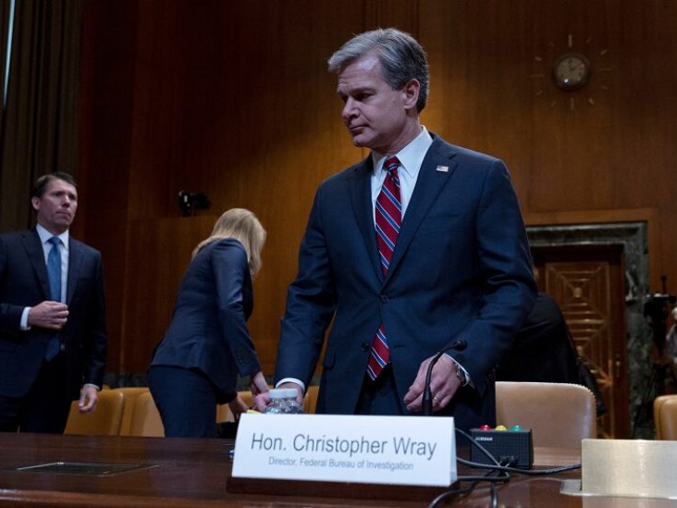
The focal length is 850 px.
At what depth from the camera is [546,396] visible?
2185 millimetres

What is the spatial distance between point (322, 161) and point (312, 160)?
0.12 m

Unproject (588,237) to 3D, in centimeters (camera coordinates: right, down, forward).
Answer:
(228, -15, 773)

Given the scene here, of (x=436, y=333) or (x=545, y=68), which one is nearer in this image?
(x=436, y=333)

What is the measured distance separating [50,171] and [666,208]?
5.47 m

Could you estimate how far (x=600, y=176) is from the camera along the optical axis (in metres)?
7.80

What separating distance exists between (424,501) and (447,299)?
1004 millimetres

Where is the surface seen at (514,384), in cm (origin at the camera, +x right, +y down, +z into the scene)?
(47, 35, 225)

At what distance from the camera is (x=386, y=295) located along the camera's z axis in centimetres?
187

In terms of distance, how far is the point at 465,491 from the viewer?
3.08ft

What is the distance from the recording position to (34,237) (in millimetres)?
3866

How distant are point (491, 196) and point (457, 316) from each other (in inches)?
11.2

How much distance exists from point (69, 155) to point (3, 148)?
2.50 ft

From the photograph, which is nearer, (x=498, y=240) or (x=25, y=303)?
(x=498, y=240)

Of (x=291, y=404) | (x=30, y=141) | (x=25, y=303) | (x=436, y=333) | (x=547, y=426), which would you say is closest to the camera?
(x=291, y=404)

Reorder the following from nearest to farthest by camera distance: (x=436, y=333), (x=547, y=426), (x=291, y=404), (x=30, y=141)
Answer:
(x=291, y=404) < (x=436, y=333) < (x=547, y=426) < (x=30, y=141)

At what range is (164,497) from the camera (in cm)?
91

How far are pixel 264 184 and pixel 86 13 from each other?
2.40 metres

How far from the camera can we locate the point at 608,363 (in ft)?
25.4

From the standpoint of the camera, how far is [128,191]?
8.17m

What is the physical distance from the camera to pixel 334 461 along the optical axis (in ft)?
3.08

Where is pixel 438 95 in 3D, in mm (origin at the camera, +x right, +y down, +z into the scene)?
(991, -1562, 8367)
